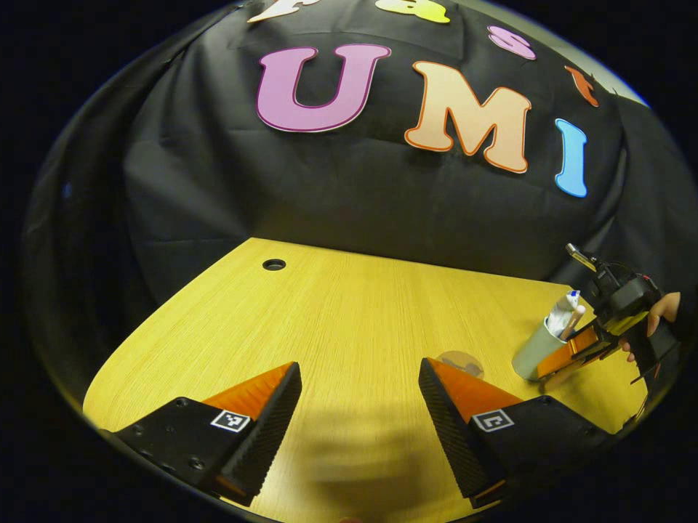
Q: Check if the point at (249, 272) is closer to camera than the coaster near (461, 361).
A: no
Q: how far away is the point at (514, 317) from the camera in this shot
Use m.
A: 0.428 metres
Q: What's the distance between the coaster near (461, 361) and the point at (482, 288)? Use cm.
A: 31.1 centimetres
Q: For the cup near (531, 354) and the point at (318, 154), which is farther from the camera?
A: the point at (318, 154)
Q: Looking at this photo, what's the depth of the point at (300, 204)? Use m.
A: 0.567 metres
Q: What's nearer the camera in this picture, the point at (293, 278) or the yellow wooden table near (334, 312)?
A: the yellow wooden table near (334, 312)
